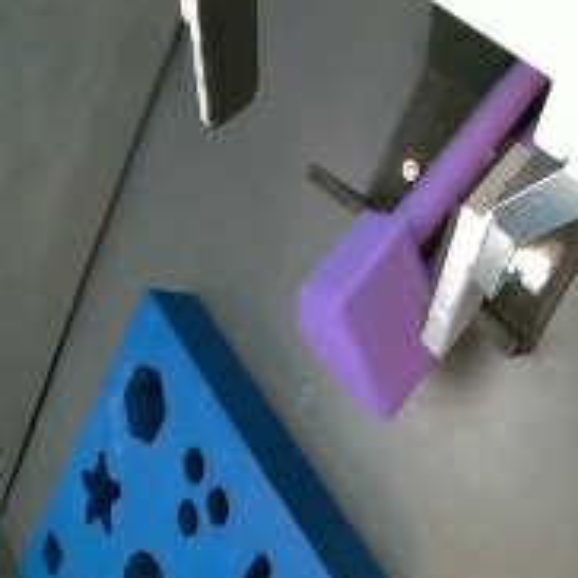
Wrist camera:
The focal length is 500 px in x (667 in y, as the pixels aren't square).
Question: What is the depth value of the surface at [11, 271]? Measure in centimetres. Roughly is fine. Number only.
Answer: 45

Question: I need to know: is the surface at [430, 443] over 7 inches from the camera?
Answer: yes

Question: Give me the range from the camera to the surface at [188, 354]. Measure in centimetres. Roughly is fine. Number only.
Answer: 33

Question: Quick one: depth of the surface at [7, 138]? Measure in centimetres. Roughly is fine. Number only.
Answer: 41

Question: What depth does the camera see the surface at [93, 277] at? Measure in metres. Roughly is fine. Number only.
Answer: 0.46

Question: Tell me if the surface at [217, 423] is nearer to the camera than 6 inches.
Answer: no

